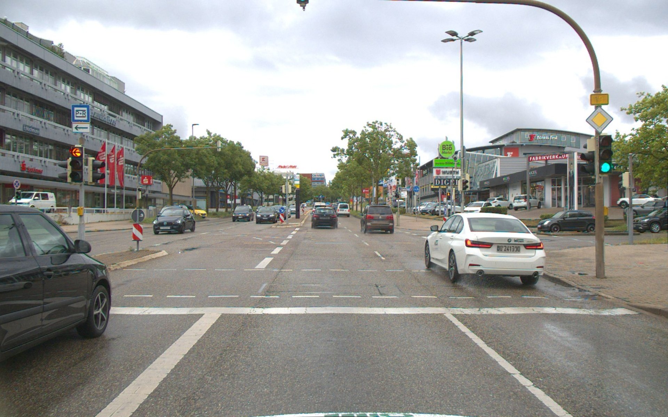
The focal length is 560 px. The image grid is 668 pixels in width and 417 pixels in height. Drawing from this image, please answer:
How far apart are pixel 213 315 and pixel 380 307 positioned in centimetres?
251

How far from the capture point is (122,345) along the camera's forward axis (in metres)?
5.98

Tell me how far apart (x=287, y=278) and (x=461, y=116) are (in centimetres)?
2082

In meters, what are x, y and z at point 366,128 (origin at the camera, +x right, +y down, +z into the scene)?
(2.72, -7.45, 57.47)

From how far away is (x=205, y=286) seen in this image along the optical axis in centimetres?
1032

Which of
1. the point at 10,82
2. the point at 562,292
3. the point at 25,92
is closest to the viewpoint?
the point at 562,292

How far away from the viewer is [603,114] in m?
12.3

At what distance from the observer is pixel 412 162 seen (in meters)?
59.2

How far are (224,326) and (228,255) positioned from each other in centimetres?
1004

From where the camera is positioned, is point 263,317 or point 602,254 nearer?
point 263,317

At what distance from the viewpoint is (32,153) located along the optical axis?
59.0m

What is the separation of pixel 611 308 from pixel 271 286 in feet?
19.0

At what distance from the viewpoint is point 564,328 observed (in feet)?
23.8

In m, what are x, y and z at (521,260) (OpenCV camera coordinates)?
(3.46, 1.00, 10.65)

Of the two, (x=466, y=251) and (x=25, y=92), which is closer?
(x=466, y=251)

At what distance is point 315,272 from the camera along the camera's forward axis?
13.1m

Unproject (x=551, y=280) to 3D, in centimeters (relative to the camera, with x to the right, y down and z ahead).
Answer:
(425, 144, 1123)

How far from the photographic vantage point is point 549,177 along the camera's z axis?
65.3 meters

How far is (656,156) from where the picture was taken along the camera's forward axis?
45450mm

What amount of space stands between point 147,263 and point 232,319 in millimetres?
7658

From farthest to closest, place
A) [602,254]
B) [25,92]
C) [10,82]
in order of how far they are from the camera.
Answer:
[25,92]
[10,82]
[602,254]

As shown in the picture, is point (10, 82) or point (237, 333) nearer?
point (237, 333)

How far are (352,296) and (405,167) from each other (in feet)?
170
